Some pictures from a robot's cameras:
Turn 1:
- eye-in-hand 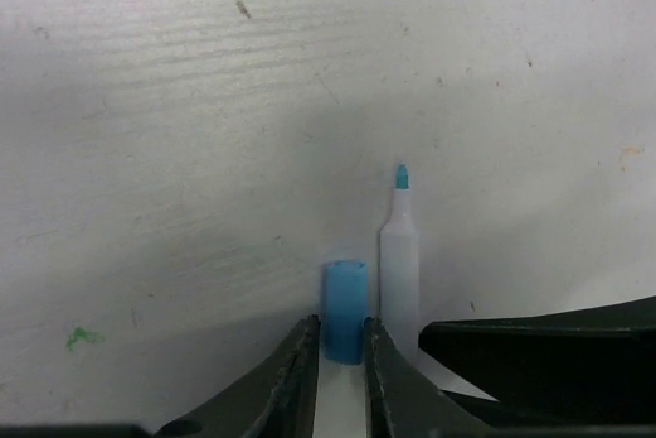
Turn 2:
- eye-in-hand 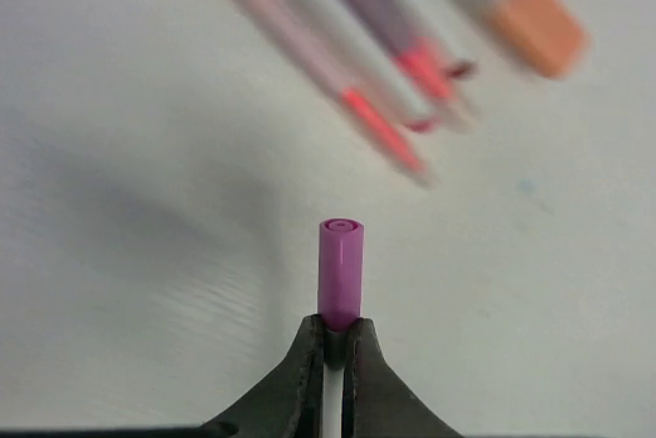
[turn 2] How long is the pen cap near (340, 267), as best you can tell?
3.1 cm.
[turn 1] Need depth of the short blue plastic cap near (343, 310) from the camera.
14.9 cm.
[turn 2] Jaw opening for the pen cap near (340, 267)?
1.2 cm.
